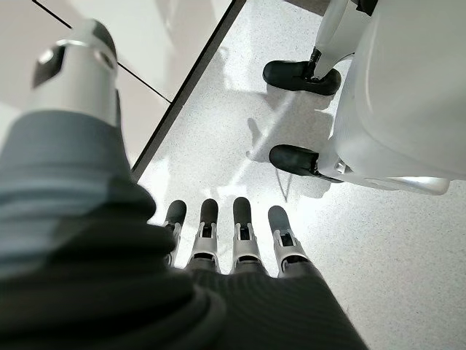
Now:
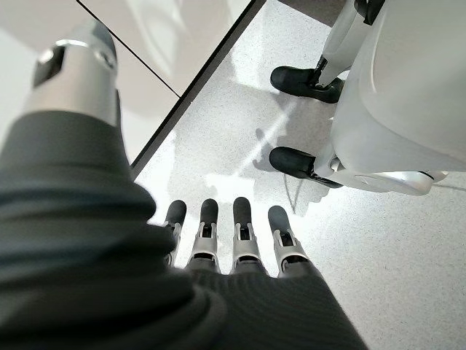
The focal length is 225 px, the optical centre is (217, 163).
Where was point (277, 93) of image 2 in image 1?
[272, 89]
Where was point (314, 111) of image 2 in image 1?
[312, 105]
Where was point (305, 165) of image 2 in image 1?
[307, 162]
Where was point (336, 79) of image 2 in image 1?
[332, 70]
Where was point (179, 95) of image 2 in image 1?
[169, 100]
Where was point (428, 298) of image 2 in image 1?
[442, 286]
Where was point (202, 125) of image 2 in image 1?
[196, 128]
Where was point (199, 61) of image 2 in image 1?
[187, 63]
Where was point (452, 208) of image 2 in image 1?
[459, 192]
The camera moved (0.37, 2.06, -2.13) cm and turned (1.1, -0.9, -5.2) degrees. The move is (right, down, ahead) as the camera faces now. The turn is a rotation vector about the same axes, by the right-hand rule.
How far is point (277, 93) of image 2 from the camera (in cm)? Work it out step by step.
Match in image 1: (272, 89)
Lens distortion: small
Without the rotation = (272, 89) rotated by (-1.1, 0.9, 5.2) degrees = (282, 99)
Parallax in y = 99 − 93 = 6 px, too small to triangulate
Estimated depth ≈ 59.2 cm
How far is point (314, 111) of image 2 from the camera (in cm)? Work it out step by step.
Match in image 1: (312, 105)
Lens distortion: small
Without the rotation = (312, 105) rotated by (-1.1, 0.9, 5.2) degrees = (320, 118)
Parallax in y = 118 − 111 = 7 px, too small to triangulate
Estimated depth ≈ 57.1 cm
